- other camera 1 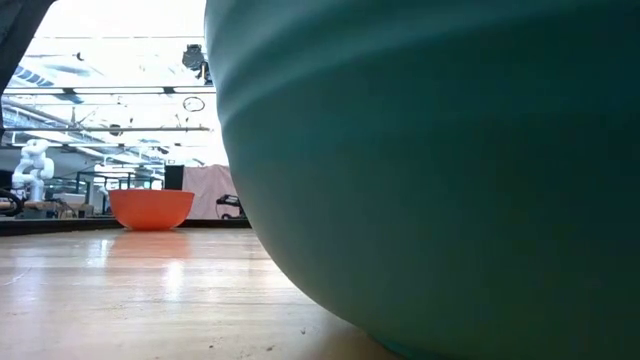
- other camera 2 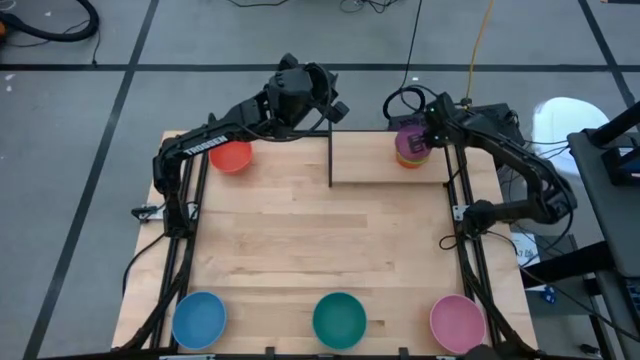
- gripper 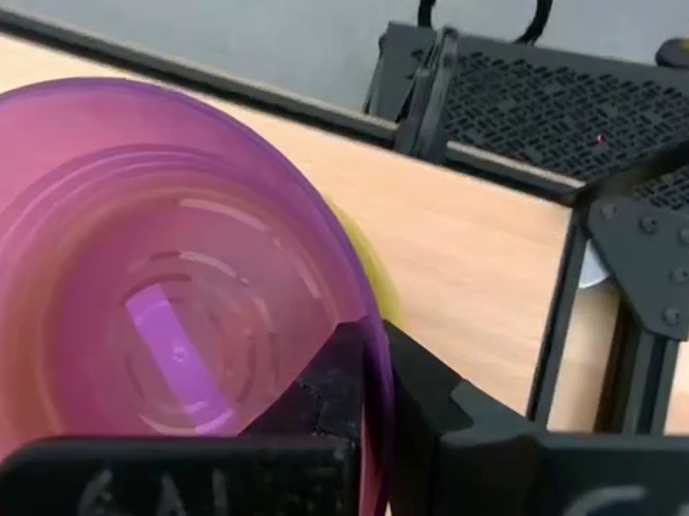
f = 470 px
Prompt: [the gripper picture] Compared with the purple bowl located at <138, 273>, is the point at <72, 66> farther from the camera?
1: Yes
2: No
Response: 1: Yes

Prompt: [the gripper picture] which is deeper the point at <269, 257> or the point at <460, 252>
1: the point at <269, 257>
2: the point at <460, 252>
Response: 2: the point at <460, 252>

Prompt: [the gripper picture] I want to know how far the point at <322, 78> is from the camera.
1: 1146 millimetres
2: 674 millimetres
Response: 1: 1146 millimetres

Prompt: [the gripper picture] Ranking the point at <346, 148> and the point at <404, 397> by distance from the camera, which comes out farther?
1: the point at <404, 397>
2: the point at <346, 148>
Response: 2: the point at <346, 148>

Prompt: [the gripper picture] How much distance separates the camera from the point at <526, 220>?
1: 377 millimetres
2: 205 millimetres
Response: 2: 205 millimetres

